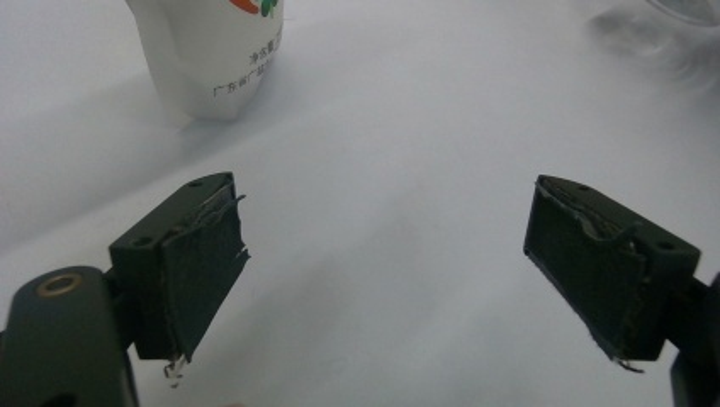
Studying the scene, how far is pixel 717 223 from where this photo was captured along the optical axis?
0.198 metres

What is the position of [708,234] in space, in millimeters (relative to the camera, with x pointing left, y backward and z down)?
(-183, -192, 17)

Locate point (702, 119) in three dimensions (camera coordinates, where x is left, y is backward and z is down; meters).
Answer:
(-0.232, -0.248, -0.057)

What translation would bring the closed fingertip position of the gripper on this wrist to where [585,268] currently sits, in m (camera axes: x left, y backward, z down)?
(-0.039, 0.031, 0.012)

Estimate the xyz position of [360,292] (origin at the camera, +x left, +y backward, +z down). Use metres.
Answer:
(0.000, -0.144, 0.035)

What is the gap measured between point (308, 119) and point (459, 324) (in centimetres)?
12.0

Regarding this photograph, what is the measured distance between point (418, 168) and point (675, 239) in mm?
120

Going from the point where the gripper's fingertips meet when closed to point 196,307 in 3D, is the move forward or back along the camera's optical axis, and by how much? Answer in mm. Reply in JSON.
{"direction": "back", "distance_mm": 33}

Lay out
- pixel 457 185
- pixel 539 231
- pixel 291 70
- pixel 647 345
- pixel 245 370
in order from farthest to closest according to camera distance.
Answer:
1. pixel 291 70
2. pixel 457 185
3. pixel 245 370
4. pixel 539 231
5. pixel 647 345

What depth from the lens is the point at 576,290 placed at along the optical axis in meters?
0.083

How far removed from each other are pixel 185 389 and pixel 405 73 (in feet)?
0.627

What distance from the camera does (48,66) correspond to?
0.586ft

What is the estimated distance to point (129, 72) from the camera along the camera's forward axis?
18.6 centimetres

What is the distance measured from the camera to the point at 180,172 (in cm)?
16.0

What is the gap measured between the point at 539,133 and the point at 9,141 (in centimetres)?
25.9

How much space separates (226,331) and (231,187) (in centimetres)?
6.1

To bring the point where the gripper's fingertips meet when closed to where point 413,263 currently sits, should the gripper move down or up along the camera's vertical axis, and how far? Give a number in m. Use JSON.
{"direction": "down", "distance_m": 0.023}

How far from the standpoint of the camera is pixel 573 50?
0.267 meters

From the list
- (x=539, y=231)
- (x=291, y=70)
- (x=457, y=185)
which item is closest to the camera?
(x=539, y=231)

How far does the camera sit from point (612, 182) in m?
0.201

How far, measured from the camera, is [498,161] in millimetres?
195

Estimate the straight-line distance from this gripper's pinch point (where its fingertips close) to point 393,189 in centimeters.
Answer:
6.4

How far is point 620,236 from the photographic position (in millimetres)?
72

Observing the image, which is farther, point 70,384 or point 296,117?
point 296,117

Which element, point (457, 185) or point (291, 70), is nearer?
point (457, 185)

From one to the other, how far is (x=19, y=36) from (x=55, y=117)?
0.204ft

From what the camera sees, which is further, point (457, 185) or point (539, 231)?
point (457, 185)
